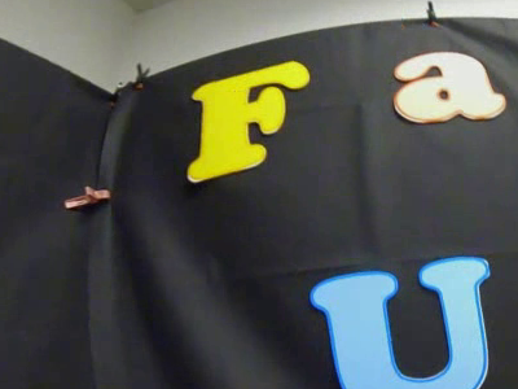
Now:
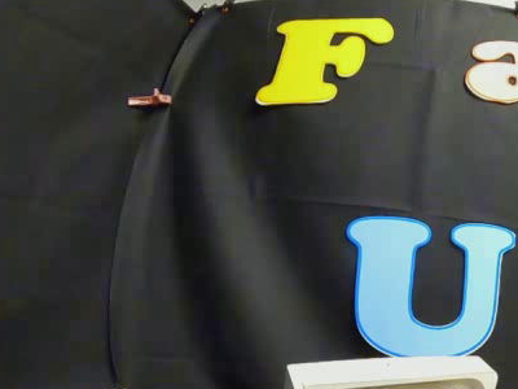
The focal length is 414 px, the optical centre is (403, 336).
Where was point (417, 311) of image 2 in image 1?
[404, 367]
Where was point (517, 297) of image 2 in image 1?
[506, 327]
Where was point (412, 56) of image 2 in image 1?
[334, 94]
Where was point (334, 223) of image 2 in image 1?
[297, 293]
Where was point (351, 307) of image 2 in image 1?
[335, 378]
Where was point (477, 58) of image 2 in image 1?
[401, 80]
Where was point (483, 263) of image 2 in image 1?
[461, 300]
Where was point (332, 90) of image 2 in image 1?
[261, 150]
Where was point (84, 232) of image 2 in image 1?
[58, 345]
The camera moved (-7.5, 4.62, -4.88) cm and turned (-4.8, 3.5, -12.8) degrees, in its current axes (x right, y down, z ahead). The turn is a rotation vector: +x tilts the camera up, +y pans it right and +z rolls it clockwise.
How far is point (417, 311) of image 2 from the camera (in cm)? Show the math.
Match in image 1: (404, 367)
Lens distortion: small
With the camera's turn undone = (404, 367) rotated by (4.8, -3.5, 12.8) degrees = (376, 329)
Disparity in x = 376 - 417 = -41 px
Pixels from centre = 376 - 403 = -27 px
Depth = (focal length * move right - pixels from centre * move ahead) / disparity = (414 * (-7.5) - (-27) * (-4.88)) / (-41) = (-3105 - 131.76) / (-41) = -3236.76 / (-41) = 78.9 cm
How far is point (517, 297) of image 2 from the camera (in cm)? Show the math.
Match in image 1: (506, 327)
Lens distortion: too large to triangulate
Depth: about 79.2 cm
